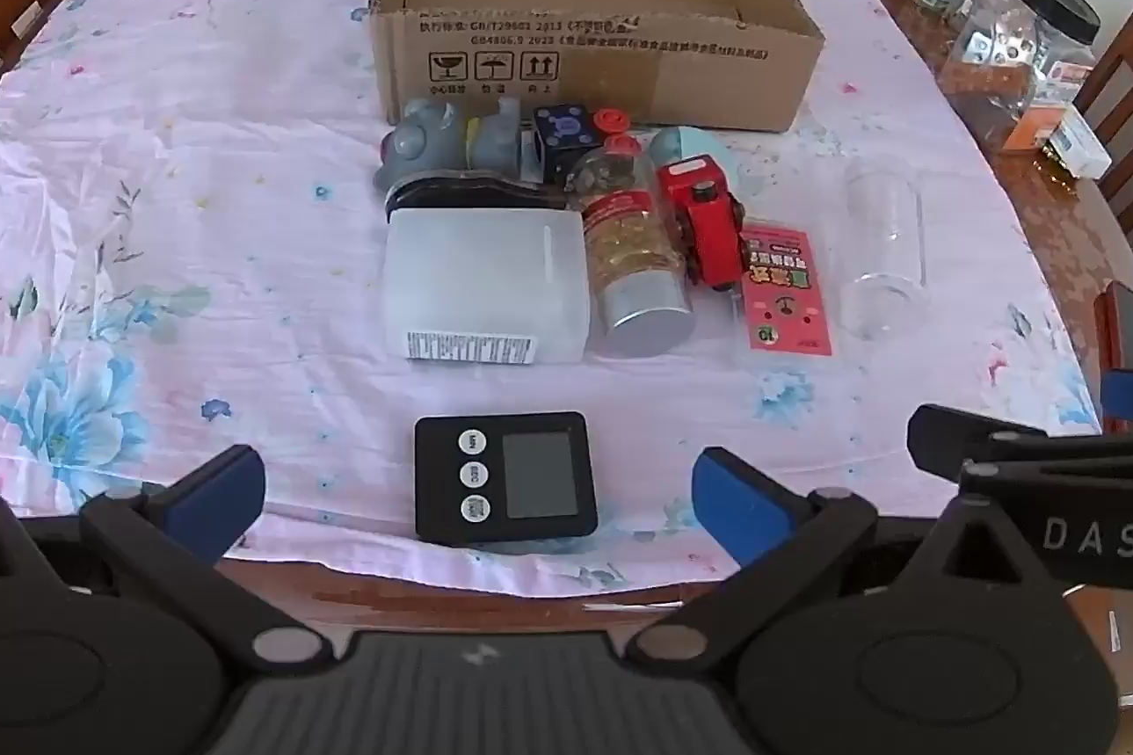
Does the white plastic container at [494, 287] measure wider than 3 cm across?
Yep.

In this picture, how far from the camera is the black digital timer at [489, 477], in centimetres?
24.4 cm.

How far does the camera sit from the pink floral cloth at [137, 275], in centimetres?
29.8 cm.

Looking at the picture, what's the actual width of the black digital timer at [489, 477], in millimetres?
68 mm.

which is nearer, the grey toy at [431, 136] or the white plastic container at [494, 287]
The white plastic container.

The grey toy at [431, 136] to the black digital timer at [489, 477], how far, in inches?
6.4 in.

